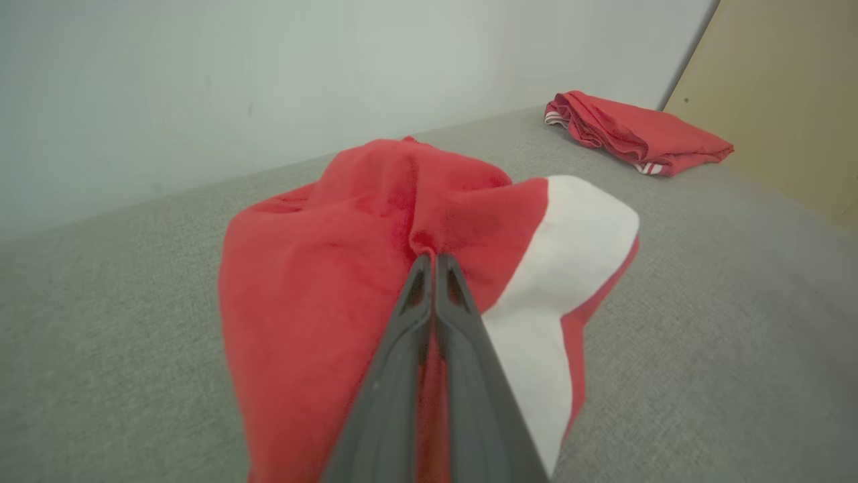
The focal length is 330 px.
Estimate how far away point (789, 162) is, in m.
0.782
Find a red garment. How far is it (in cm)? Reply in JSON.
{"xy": [645, 135], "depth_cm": 34.1}
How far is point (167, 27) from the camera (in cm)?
29.3
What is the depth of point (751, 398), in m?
0.169
